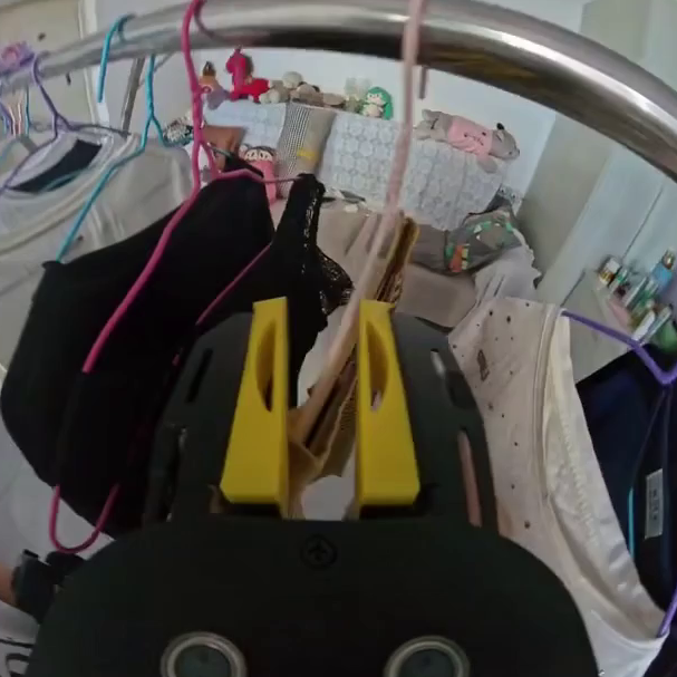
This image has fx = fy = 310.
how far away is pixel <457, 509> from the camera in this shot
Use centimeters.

6.0 centimeters

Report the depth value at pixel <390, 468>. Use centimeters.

6.7 centimeters

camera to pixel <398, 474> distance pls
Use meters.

0.066 meters

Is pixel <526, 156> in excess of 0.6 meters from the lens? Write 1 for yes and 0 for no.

1

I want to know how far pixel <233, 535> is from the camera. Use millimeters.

48 millimeters

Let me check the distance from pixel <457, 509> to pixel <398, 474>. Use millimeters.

15 millimeters

